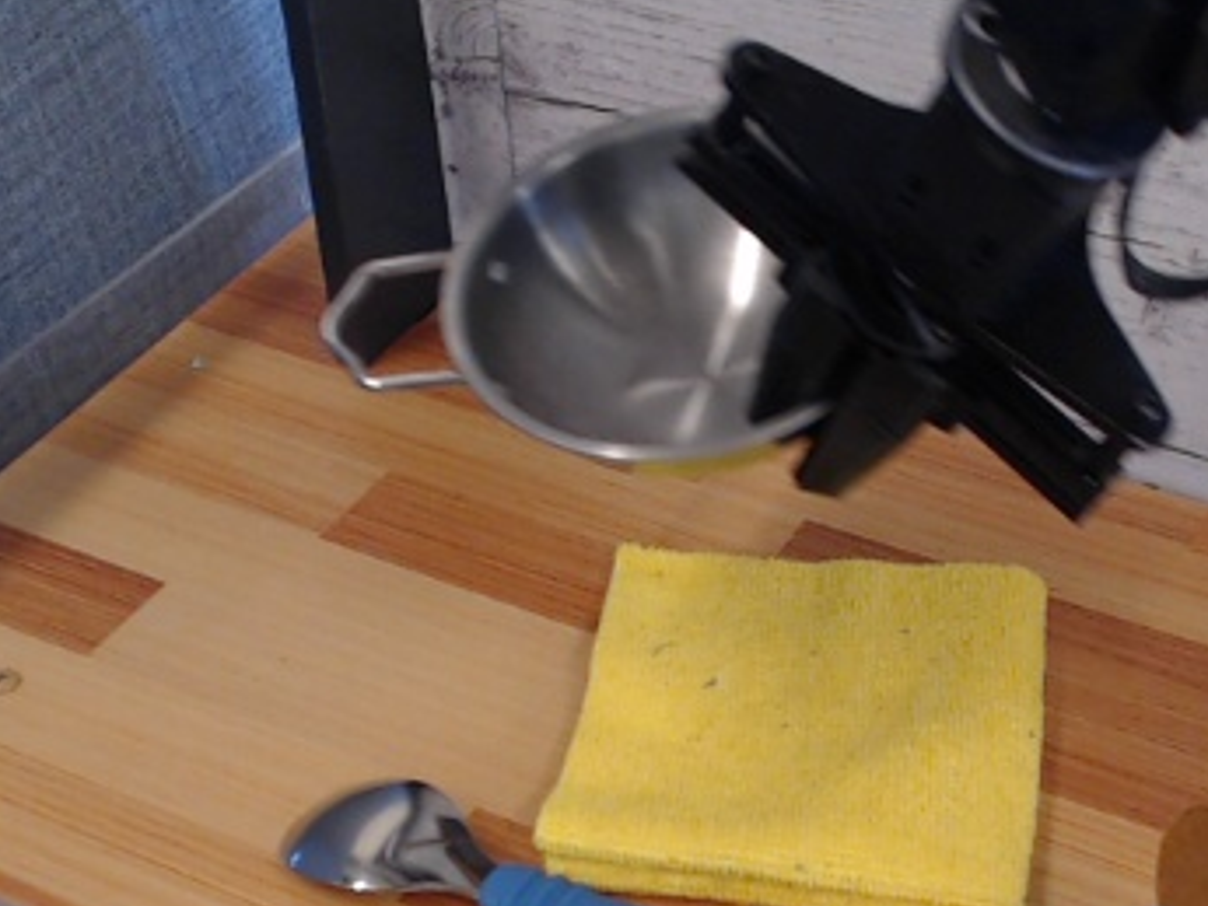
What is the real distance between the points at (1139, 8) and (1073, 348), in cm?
7.9
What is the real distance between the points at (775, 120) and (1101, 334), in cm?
7.0
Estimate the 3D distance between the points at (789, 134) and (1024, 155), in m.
0.058
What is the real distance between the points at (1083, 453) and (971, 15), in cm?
8.5
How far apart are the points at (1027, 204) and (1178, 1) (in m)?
0.049
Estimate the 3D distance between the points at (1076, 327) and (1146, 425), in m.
0.022
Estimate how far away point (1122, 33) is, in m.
0.317
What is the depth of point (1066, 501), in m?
0.401
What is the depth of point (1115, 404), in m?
0.380
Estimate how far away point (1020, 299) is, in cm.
38.3
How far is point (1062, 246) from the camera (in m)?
0.392
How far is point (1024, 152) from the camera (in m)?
0.336
